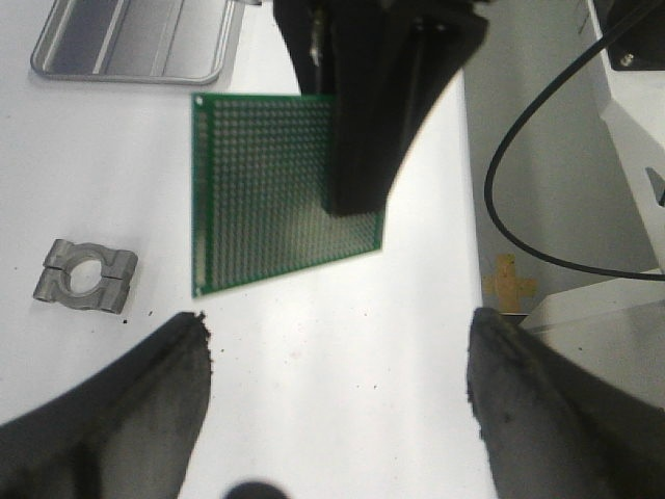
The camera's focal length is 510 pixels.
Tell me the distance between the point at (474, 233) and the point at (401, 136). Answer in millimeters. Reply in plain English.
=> Roughly 180mm in a straight line.
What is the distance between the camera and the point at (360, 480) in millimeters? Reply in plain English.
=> Somewhere near 267mm.
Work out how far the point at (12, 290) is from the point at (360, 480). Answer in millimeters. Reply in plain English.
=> roughly 236mm
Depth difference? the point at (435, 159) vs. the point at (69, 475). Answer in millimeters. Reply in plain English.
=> Around 291mm deeper.
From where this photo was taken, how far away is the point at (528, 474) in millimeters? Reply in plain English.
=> 86mm.
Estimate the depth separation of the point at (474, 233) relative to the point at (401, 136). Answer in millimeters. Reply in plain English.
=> Roughly 162mm farther from the camera.
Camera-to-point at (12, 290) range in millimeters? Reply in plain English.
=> It's 316mm away.
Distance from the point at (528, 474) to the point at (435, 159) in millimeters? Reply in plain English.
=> It comes to 285mm.
